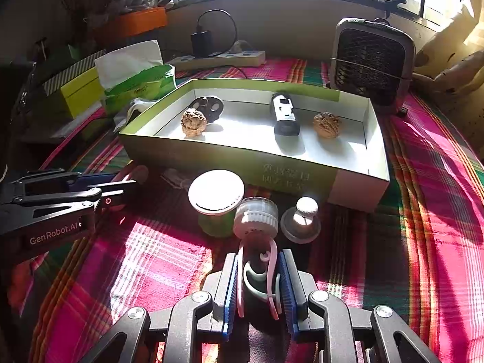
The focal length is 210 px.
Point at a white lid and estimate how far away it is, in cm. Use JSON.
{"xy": [215, 193], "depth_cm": 12.4}
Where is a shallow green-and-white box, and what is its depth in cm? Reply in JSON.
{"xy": [343, 171], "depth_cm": 12.5}
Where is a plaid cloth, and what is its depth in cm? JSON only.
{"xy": [435, 253], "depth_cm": 11.9}
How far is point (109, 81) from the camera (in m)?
0.257
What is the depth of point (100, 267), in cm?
12.5
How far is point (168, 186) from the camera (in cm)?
17.3
